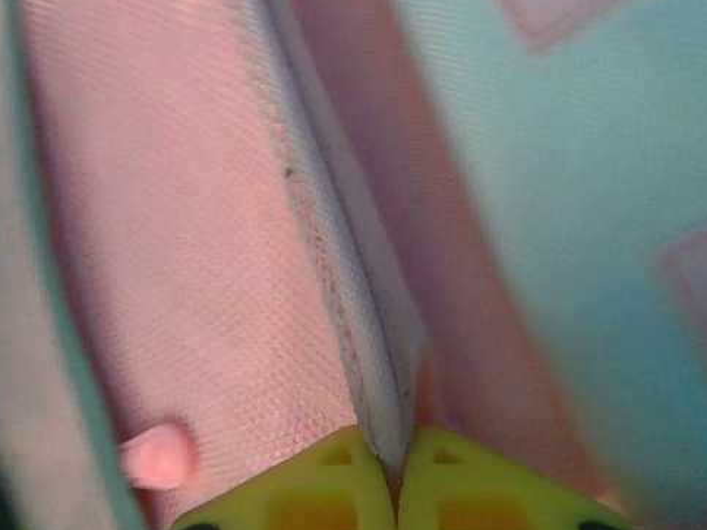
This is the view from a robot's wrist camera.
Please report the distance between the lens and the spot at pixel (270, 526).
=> 2.6 in.
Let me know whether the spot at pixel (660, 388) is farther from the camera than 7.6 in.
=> No.
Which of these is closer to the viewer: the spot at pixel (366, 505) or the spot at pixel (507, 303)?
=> The spot at pixel (366, 505).
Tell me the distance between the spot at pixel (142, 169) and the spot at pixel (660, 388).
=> 4.7 in.
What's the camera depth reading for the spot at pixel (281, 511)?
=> 2.8 in.
